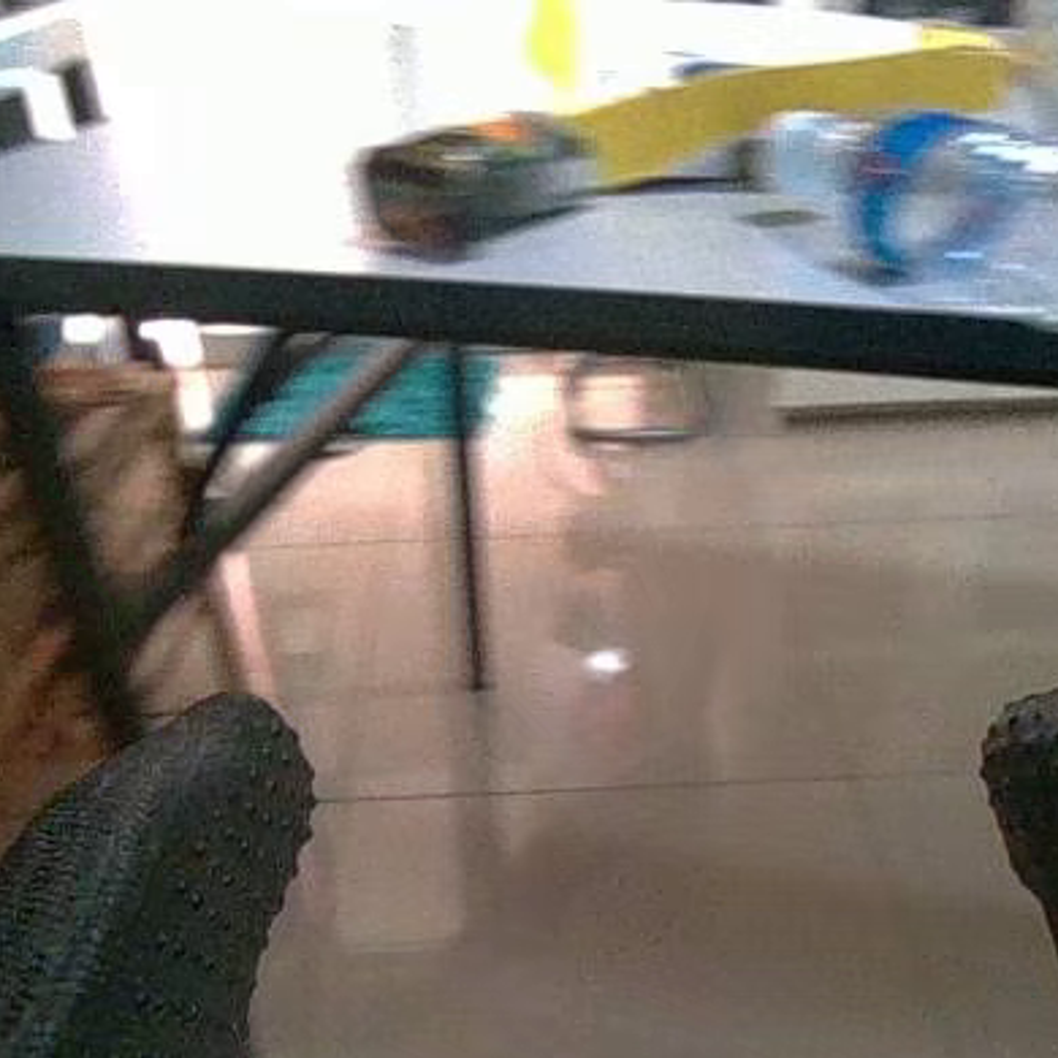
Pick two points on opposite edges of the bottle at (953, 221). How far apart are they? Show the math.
Physical size ≈ 5.7 cm
Opposite edges: (937, 304), (973, 120)
Apparent size = √((973 − 937)² + (304 − 120)²) = 187 px
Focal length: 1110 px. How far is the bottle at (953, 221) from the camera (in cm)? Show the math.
Distance from the camera = focal length × physical size ÷ apparent size = 1110 × 5.7 ÷ 187 = 33.8 cm
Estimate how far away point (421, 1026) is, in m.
0.88
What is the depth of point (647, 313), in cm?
36.0
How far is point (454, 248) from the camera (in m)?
0.39
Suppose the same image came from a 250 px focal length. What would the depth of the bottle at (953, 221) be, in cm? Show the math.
Distance from the camera = focal length × physical size ÷ apparent size = 250 × 5.7 ÷ 187 = 7.6 cm
